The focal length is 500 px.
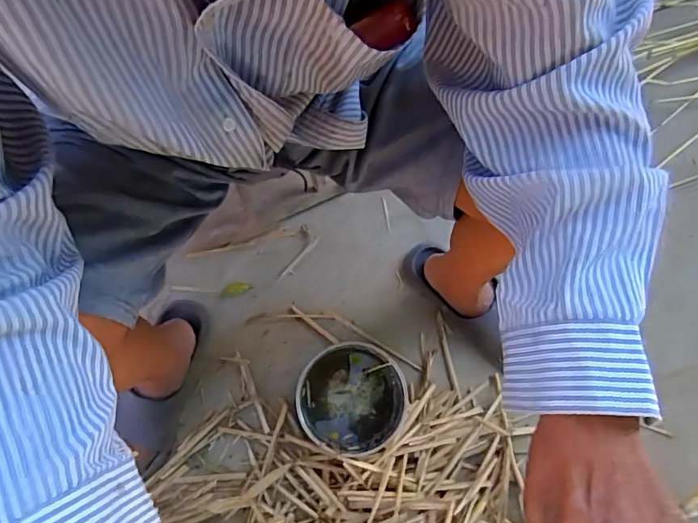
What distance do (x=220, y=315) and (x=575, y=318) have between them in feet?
2.084

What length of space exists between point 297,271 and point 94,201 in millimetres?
479

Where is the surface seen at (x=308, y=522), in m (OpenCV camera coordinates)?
(-0.059, 0.381, 0.731)

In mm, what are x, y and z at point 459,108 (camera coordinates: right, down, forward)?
(81, -112, 366)

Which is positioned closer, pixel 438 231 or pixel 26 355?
pixel 26 355

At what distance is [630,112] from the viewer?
0.321 meters

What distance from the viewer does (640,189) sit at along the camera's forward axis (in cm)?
32.6

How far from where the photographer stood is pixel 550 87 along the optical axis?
0.317 m

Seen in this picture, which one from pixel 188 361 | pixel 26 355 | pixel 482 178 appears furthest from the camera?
pixel 188 361

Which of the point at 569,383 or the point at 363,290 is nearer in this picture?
the point at 569,383

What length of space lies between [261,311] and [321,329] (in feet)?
0.349

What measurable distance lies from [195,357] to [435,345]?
396 mm

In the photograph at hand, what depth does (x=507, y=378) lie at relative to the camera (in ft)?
1.154

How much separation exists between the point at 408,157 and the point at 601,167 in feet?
0.653

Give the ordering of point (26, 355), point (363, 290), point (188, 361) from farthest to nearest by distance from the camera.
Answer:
1. point (363, 290)
2. point (188, 361)
3. point (26, 355)

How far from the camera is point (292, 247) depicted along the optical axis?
0.892m

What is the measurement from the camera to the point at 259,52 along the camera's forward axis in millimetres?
340

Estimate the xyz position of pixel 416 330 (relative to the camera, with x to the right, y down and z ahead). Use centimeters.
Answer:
(11.4, 11.7, 84.8)

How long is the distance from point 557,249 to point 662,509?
159mm

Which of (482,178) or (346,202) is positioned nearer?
(482,178)

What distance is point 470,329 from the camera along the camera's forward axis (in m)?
0.851

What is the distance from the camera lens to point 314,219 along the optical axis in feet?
2.981

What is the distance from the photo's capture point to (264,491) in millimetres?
751
